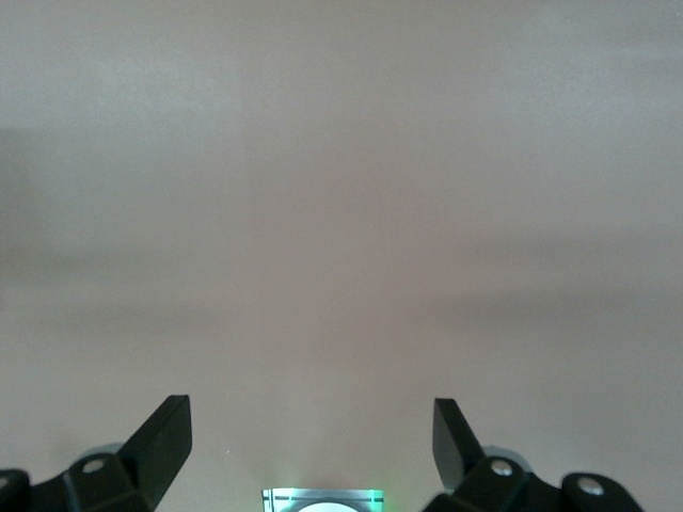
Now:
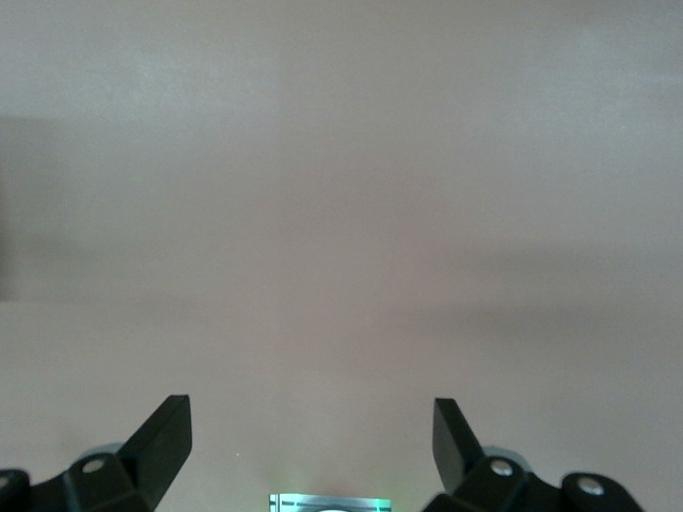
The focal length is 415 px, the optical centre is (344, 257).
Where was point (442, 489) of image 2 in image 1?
on the gripper
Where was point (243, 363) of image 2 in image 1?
[227, 360]
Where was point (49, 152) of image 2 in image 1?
[19, 161]
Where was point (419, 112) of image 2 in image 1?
[383, 100]
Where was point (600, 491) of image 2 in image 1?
on the gripper
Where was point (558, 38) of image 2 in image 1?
[518, 16]
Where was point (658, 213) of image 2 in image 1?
[632, 188]
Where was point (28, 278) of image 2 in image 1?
[9, 288]
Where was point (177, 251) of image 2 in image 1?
[153, 253]
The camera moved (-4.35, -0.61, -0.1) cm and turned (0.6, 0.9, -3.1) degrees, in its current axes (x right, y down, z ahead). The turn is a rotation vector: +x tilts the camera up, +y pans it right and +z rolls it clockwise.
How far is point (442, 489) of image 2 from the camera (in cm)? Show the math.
In image 1: it moves with the camera, so can't triangulate
Depth ≈ 65.0 cm
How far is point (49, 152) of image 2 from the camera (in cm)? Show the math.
In image 1: (19, 161)
Lens distortion: small
Without the rotation = (19, 161) rotated by (-0.6, -0.9, 3.1) degrees = (15, 147)
Disparity in x = 15 - 49 = -34 px
Pixels from centre = 15 - 344 = -329 px
Depth = (focal length · move right - pixels from centre · move ahead) / disparity = (415 · (-4.35) - (-329) · (-0.1)) / (-34) = (-1805.25 - 32.9) / (-34) = -1838.15 / (-34) = 54.1 cm
